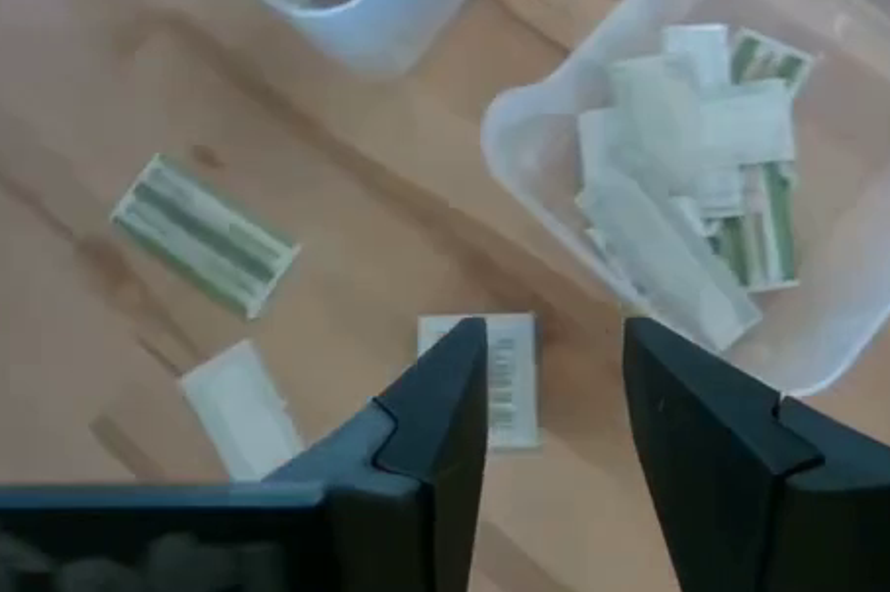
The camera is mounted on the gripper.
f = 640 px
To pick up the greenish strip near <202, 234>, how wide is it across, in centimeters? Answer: 3.7 cm
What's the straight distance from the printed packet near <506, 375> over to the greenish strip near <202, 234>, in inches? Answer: 6.2 in
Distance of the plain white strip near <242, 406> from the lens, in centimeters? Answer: 28.2 cm
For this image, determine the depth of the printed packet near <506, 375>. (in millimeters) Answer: 274 mm
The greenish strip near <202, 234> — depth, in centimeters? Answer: 29.7 cm
